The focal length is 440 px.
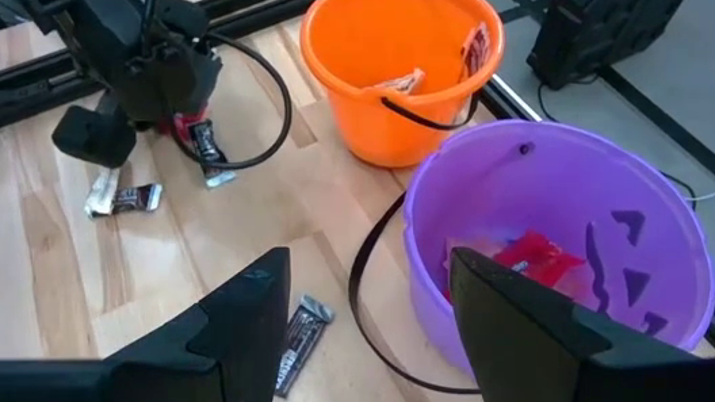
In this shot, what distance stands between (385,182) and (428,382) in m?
0.192

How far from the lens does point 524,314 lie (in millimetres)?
76

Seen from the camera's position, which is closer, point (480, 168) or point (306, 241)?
point (480, 168)

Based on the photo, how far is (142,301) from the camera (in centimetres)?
38.7

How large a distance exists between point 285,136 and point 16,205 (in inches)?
11.30

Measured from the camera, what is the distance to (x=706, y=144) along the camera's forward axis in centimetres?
152.9

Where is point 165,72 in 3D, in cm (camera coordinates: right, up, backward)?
(-13.2, 8.9, -29.6)

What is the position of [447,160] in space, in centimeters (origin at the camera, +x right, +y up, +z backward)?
(6.3, 2.9, -31.2)

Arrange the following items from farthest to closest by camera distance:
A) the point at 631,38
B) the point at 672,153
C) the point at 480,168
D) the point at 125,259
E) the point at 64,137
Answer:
the point at 631,38
the point at 672,153
the point at 125,259
the point at 64,137
the point at 480,168

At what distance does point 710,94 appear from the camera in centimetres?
164.9

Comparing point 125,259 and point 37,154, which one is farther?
point 37,154

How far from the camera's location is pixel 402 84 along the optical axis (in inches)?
18.24

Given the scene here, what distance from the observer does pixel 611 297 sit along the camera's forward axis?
13.48 inches

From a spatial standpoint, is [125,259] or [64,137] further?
[125,259]

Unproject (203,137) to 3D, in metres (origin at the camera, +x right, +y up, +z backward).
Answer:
(-0.165, 0.068, -0.465)

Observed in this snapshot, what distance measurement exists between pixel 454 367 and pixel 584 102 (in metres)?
1.556

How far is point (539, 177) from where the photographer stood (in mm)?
351

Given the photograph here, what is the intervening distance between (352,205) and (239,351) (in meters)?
0.373

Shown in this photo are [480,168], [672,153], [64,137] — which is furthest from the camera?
[672,153]

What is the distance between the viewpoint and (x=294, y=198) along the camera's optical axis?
0.440 metres

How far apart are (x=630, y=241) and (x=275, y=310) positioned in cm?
31.7

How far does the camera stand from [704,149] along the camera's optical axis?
4.984 feet

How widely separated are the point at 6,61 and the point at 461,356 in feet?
2.122
